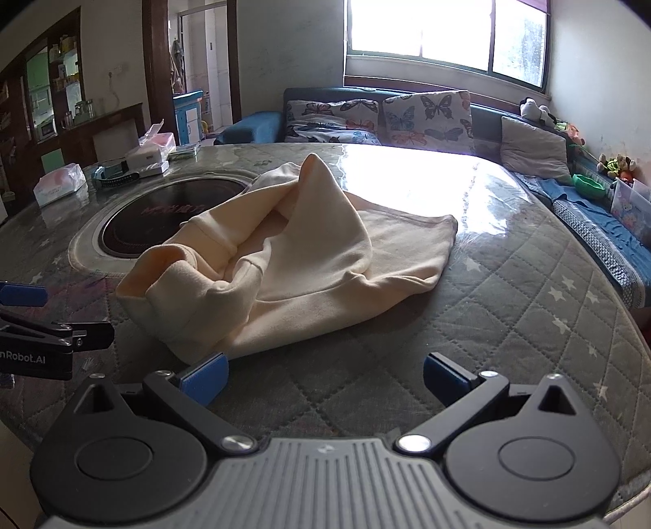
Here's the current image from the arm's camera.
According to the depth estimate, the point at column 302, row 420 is 17.7 cm from the camera.
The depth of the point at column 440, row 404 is 18.2 cm.
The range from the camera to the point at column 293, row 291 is 24.4 cm.
